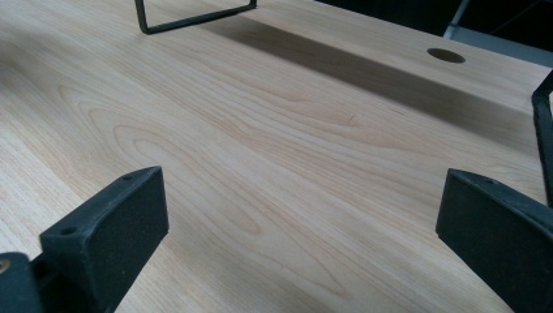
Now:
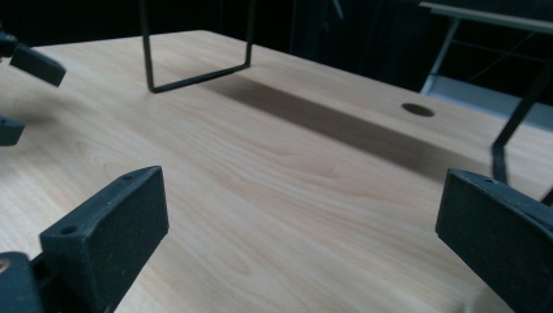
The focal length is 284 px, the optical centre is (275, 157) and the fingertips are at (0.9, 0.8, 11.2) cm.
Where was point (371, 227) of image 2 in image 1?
[399, 181]
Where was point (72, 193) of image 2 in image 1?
[52, 141]
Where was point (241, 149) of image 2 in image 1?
[248, 98]
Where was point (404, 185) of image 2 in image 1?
[434, 138]
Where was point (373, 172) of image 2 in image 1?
[398, 124]
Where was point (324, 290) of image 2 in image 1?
[348, 252]
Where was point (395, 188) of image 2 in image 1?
[424, 141]
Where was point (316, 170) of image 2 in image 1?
[333, 119]
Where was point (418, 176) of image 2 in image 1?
[450, 127]
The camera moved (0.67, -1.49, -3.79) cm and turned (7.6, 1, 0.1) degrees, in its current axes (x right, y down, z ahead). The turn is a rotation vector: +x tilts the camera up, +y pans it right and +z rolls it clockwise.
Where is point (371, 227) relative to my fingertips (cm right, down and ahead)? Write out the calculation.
Same point in image 1: (399, 181)
Lens distortion: small
Corrected for the turn = (399, 181) rotated by (-7.6, -1, -0.1) degrees = (396, 219)
Disparity in x = 396 − 371 = 25 px
Pixels from centre = 396 − 275 = 121 px
Depth = (focal length × move right − pixels from centre × move ahead) ÷ disparity = (284 × 0.67 − 121 × (-3.79)) ÷ 25 = (190.28 − (-458.59)) ÷ 25 = 648.87 ÷ 25 = 26.0 cm
Right of the camera = (x − centre x) × depth ÷ focal length = (371 − 275) × 26.0 ÷ 284 = 8.8 cm
Down from the camera = (y − centre y) × depth ÷ focal length = (227 − 157) × 26.0 ÷ 284 = 6.4 cm
From the fingertips = (right, down, depth) − fingertips = (8.8, 6.4, 26.0) − (0.9, 0.8, 11.2) = (7.9, 5.6, 14.8) cm
If I closed now, would that point be between the fingertips? no
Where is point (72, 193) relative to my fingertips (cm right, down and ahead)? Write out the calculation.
Same point in image 1: (52, 141)
Lens distortion: small
Corrected for the turn = (52, 141) rotated by (-7.6, -1, -0.1) degrees = (44, 179)
Disparity in x = 44 − 72 = -28 px
Pixels from centre = 44 − 275 = -231 px
Depth = (focal length × move right − pixels from centre × move ahead) ÷ disparity = (284 × 0.67 − (-231) × (-3.79)) ÷ (-28) = (190.28 − 875.49) ÷ (-28) = -685.21 ÷ (-28) = 24.5 cm
Right of the camera ≈ -17.7 cm
Down from the camera ≈ 3.2 cm
From the fingertips = (right, down, depth) − fingertips = (-17.7, 3.2, 24.5) − (0.9, 0.8, 11.2) = (-18.6, 2.4, 13.3) cm
If I closed now, would that point be between the fingertips? no
